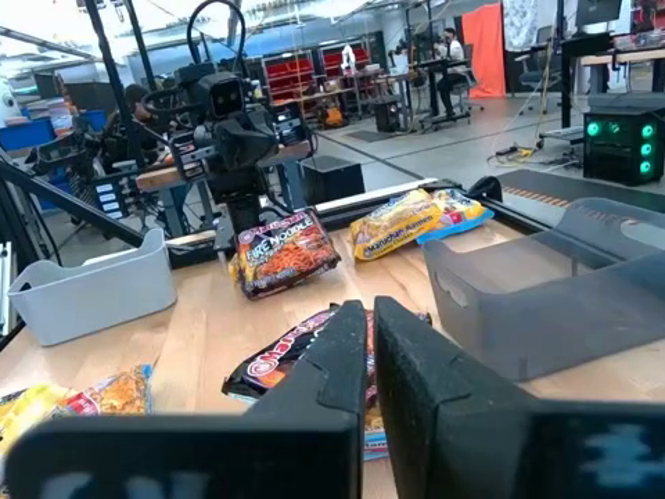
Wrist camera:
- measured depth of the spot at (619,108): 3.08 m
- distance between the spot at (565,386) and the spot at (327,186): 2.49 m
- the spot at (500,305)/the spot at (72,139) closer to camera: The spot at (500,305)
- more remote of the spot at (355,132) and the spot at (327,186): The spot at (355,132)
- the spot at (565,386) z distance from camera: 0.34 m
